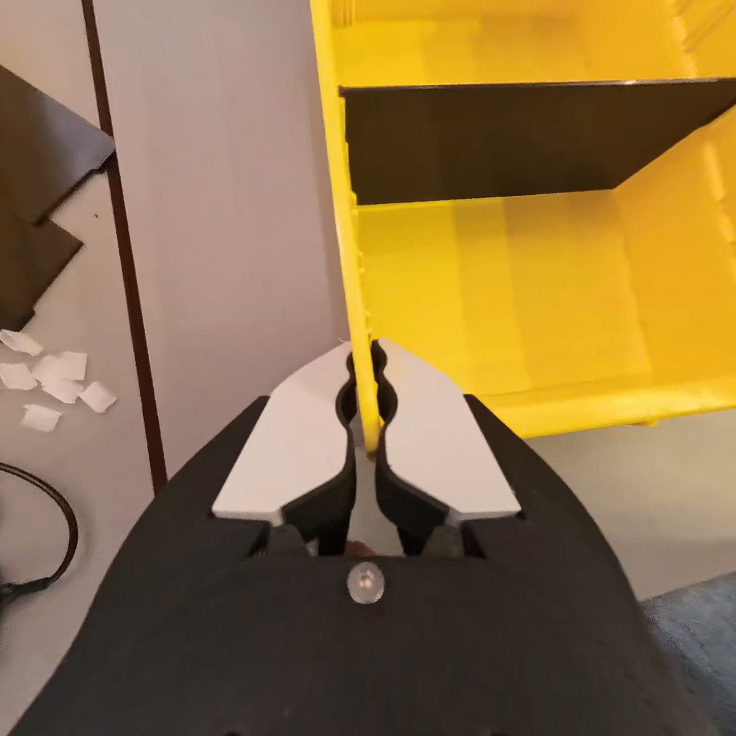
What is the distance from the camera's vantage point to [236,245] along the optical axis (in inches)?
7.53

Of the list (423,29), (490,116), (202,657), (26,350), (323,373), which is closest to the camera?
(202,657)

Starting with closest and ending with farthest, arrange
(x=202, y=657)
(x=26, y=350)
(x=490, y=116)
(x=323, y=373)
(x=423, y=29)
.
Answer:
1. (x=202, y=657)
2. (x=323, y=373)
3. (x=490, y=116)
4. (x=26, y=350)
5. (x=423, y=29)

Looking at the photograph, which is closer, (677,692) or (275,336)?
(677,692)

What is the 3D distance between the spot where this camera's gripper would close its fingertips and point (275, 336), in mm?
73

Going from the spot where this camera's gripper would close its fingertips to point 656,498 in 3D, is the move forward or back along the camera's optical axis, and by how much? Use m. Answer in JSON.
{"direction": "forward", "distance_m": 0.055}

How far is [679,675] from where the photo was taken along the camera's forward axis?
18.9 cm

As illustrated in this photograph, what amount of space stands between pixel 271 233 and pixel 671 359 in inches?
10.31

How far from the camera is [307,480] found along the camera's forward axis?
0.069 m

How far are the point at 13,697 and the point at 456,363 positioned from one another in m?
0.304

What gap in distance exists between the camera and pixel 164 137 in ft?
0.634

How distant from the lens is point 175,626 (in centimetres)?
4.4

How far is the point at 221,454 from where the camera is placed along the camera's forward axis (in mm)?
75

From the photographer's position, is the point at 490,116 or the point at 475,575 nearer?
the point at 475,575

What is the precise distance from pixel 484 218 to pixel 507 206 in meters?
0.019

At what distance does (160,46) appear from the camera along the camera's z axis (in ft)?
0.653

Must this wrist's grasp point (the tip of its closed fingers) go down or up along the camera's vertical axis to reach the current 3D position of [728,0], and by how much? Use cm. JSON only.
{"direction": "up", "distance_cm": 16.9}

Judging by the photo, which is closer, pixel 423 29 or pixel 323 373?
pixel 323 373

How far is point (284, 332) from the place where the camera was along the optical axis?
18.9 centimetres

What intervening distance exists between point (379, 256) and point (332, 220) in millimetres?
39

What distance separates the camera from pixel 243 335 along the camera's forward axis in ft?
0.610

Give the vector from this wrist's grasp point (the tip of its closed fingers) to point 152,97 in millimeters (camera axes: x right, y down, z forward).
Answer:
(-136, -161, 52)

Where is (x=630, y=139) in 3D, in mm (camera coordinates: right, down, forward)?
(144, -126, 170)

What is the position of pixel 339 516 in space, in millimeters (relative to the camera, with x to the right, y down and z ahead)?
(-7, 36, 74)

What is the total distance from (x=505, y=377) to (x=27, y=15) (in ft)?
1.268

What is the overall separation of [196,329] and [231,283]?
3.5cm

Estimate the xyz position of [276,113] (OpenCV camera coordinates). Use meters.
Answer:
(-0.060, -0.167, 0.203)
